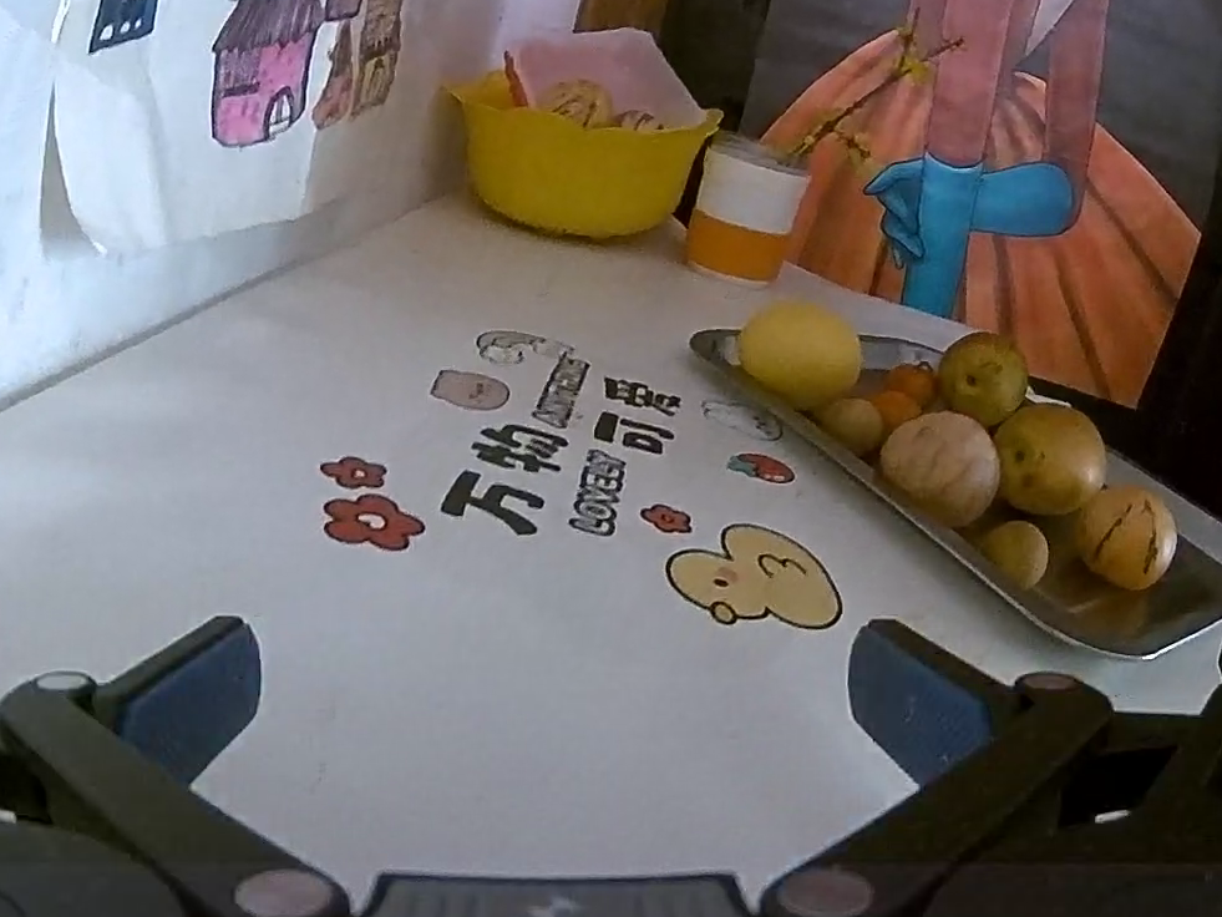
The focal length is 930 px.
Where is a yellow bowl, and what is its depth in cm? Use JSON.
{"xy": [586, 162], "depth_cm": 63.0}
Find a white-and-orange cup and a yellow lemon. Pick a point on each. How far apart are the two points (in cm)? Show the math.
White-and-orange cup: at (748, 218), depth ~ 66.6 cm
Yellow lemon: at (800, 355), depth ~ 43.1 cm
Difference across the image ~ 11.7 cm
Depth difference = 66.6 - 43.1 = 23.5 cm
Straight-line distance = sqrt(difference across the image**2 + depth difference**2) = sqrt(11.7**2 + 23.5**2) = 26.3 cm
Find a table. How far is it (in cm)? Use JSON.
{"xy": [175, 511], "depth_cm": 25.0}
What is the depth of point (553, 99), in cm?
62.2
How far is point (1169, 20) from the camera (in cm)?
84.0
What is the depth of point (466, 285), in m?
0.53
